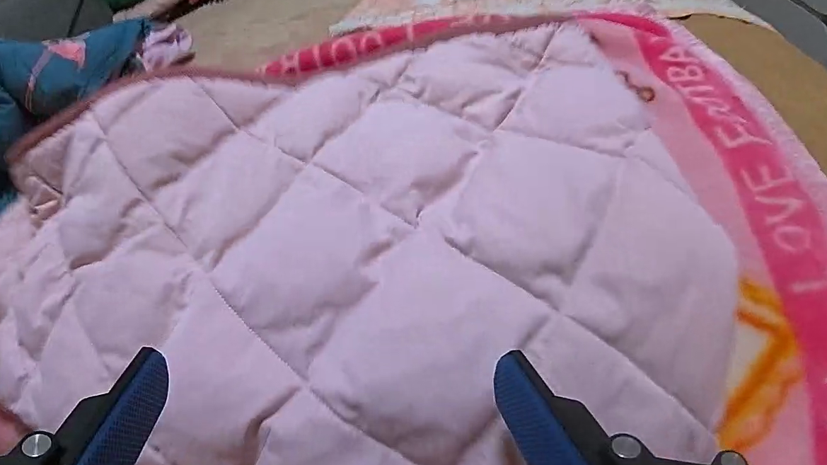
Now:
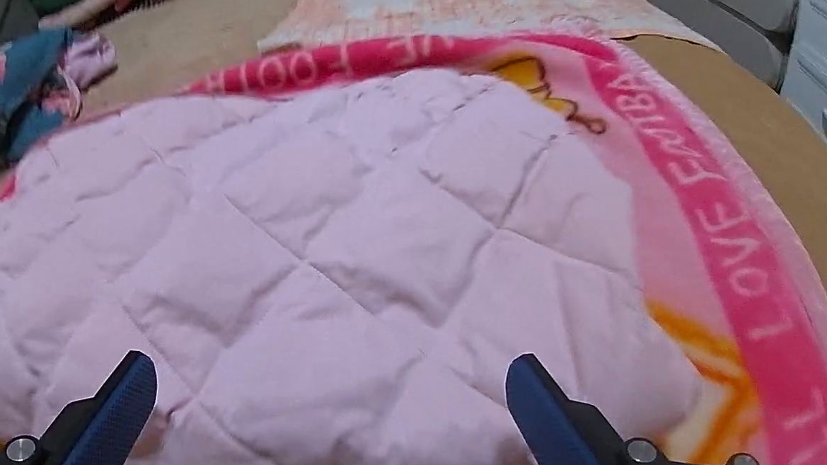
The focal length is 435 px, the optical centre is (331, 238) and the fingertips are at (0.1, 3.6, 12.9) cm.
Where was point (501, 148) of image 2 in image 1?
[556, 114]
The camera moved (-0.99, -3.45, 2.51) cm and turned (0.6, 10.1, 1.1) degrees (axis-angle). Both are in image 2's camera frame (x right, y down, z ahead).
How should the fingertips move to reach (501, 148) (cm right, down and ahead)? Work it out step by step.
Same point in image 1: (556, 114)
Lens distortion: too large to triangulate
Depth by eye ≈ 22.3 cm
Right of the camera ≈ 9.3 cm
Down from the camera ≈ -4.9 cm
Offset = (right, down, depth) − fingertips = (9.3, -4.9, 22.3) − (0.1, 3.6, 12.9) = (9.2, -8.5, 9.4) cm
Would the fingertips close on that exact spot? no
